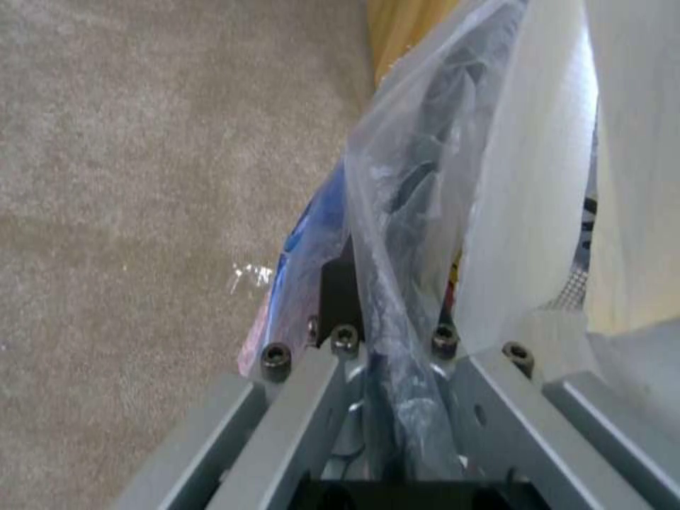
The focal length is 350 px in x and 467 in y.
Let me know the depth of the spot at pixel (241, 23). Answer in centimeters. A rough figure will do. 73 centimeters.
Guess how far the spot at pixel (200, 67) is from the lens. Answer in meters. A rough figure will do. 0.65 meters.
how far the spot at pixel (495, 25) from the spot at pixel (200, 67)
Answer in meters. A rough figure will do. 0.64 meters.
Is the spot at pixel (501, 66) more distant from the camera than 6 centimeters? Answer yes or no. Yes.
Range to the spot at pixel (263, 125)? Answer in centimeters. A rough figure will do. 64 centimeters.
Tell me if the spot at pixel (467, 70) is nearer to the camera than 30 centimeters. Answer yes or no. Yes.
